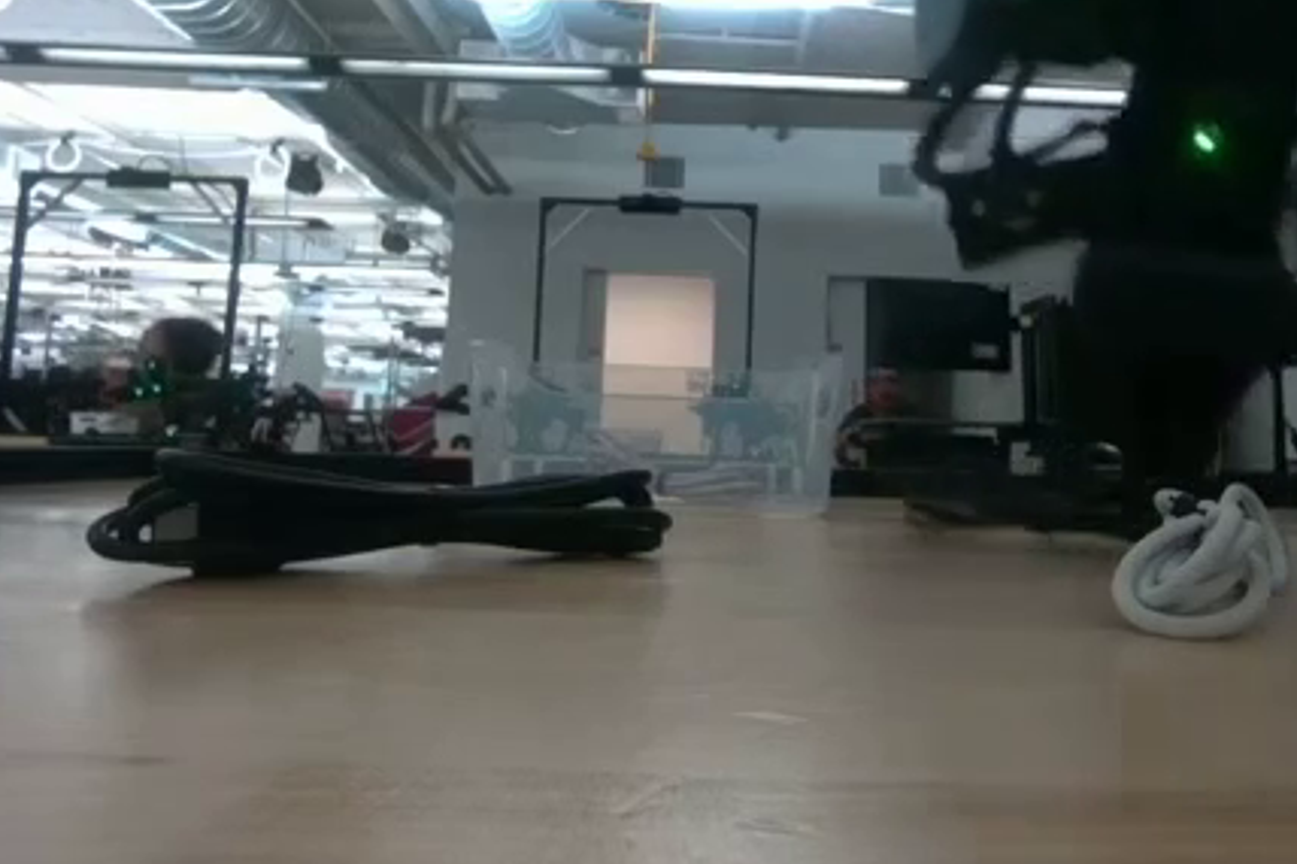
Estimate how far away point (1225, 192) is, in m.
0.320
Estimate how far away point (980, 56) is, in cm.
32.8
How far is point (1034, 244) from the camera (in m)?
0.348
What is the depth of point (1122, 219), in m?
0.331
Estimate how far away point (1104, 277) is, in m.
0.275
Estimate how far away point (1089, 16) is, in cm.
31.1
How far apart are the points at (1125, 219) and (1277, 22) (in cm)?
7.5
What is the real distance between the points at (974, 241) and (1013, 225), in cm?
2.5
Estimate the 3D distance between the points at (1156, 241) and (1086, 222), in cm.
2.4
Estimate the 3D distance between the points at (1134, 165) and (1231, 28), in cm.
5.0
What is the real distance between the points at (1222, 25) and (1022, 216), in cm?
8.5
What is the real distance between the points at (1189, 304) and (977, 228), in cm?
8.5
